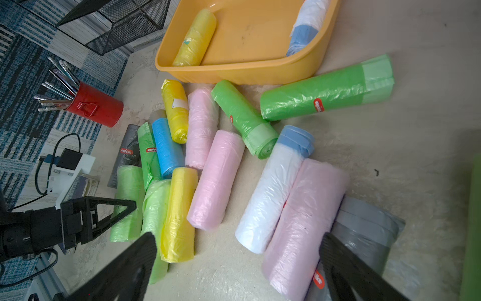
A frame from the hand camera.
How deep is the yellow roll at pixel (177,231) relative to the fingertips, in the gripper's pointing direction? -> Around 11.4 cm
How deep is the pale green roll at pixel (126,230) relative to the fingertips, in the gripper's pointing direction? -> Around 15.2 cm
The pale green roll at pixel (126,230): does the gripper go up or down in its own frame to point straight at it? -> Down
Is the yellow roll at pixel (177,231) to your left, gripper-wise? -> Yes
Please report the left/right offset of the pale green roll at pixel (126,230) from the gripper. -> 20.8 cm left
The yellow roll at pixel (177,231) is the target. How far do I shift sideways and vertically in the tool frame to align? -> 9.2 cm left and 13.0 cm down
